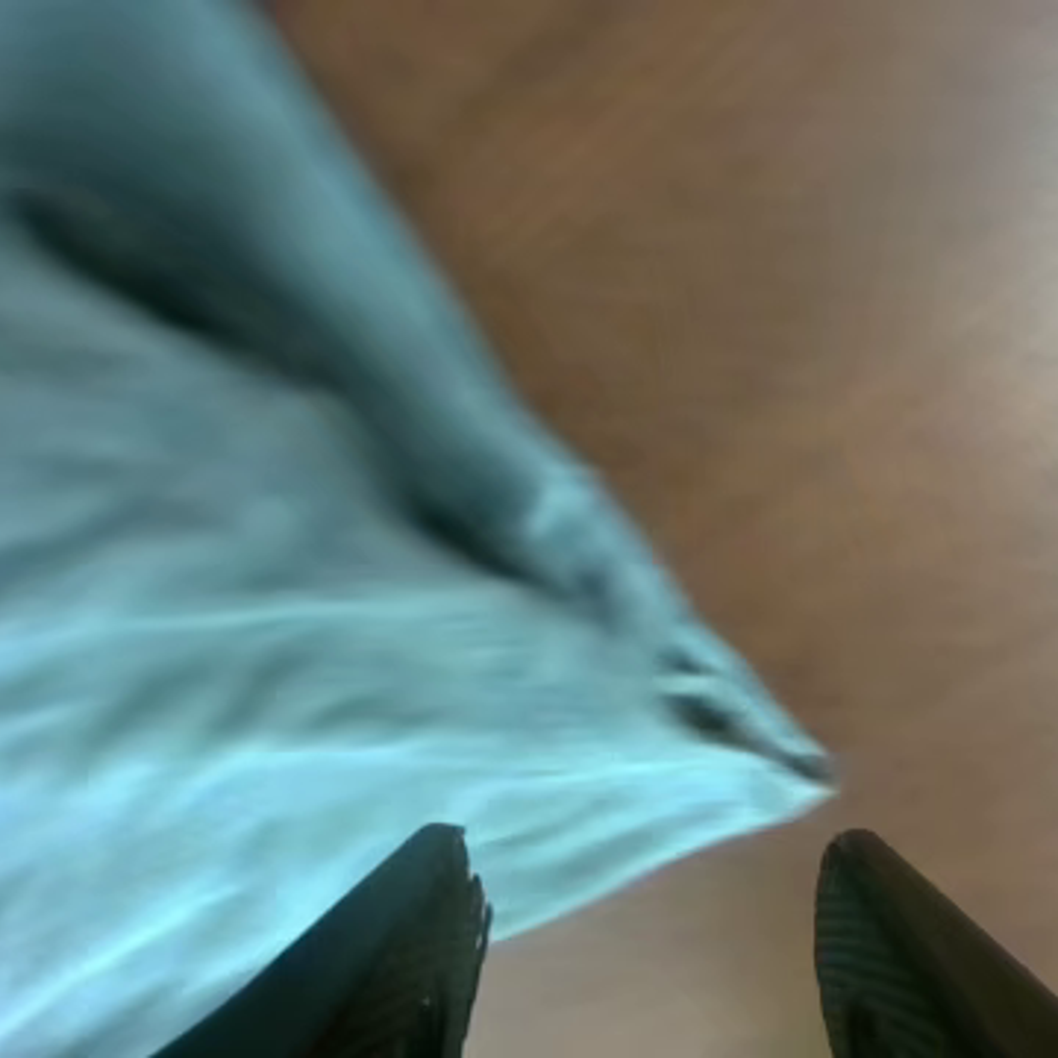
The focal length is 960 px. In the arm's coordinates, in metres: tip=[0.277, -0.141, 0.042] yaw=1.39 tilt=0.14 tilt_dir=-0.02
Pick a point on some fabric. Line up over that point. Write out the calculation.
Fabric: pixel (192, 603)
Spot straight below the gripper: (637, 571)
Offset right in the picture ≈ -0.066 m
Offset up in the picture ≈ -0.006 m
Picture right, in the arm's axes = (cos(yaw), sin(yaw)) = (cos(1.39), sin(1.39)) = (0.180, 0.984)
Picture up, in the arm's axes = (-sin(yaw), cos(yaw)) = (-0.984, 0.180)
Move = offset right * picture right + offset up * picture up = -0.066 * (0.180, 0.984) + (-0.006) * (-0.984, 0.180) = (-0.006, -0.066) m
Target = tip + move = (0.277, -0.141) + (-0.006, -0.066) = (0.271, -0.207) m
Length of the move = sqrt((-0.006)^2 + (-0.066)^2) = 0.066 m
Already lined up (within 0.02 m)? 0.066 >= 0.02, so no
